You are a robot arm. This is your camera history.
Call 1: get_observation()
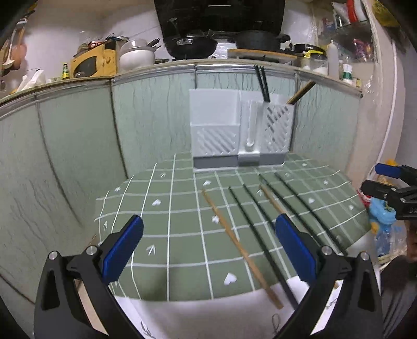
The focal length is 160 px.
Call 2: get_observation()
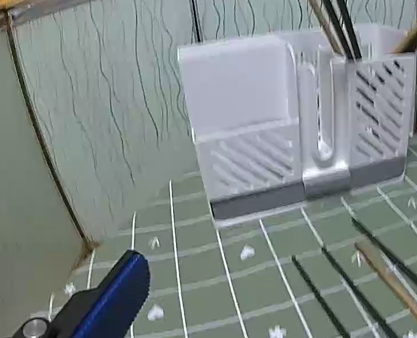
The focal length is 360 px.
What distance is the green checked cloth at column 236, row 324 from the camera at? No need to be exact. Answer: About 279 millimeters
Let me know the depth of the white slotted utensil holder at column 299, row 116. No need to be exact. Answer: About 338 millimeters
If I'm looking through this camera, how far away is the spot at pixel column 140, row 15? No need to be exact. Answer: About 661 millimeters
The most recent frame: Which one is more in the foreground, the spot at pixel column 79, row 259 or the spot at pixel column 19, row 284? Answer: The spot at pixel column 19, row 284
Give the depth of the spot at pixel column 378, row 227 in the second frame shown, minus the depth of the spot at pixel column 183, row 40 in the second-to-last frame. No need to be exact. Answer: -305 millimeters
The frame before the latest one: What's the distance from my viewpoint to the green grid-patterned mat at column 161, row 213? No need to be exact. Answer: About 253 millimeters
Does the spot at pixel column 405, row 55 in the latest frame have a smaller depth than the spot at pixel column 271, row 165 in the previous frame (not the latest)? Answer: Yes
